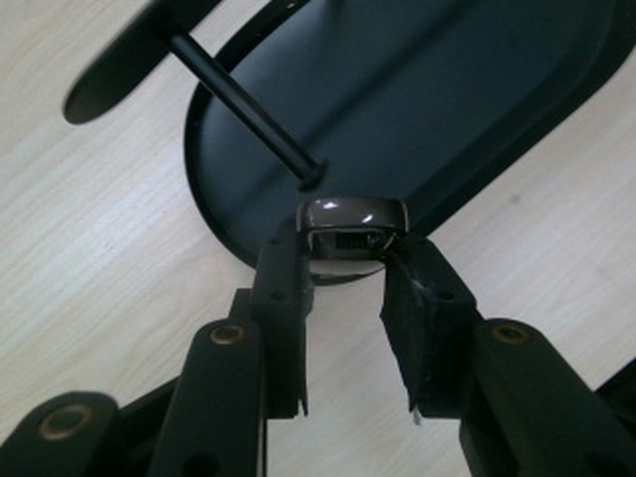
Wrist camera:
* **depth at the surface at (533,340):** 7 centimeters.
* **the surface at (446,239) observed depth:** 28 centimeters.
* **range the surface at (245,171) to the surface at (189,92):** 6 centimeters.
